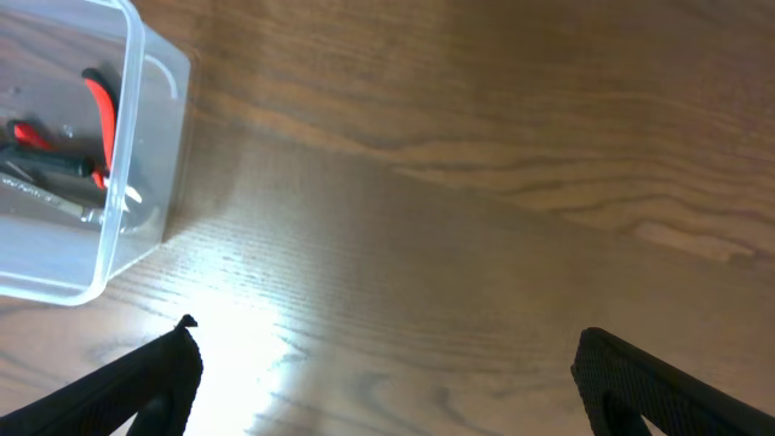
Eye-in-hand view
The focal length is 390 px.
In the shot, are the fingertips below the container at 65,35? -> Yes.
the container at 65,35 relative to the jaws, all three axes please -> 248 millimetres to the left, 73 millimetres up, 258 millimetres forward.
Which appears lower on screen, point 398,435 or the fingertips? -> Point 398,435.
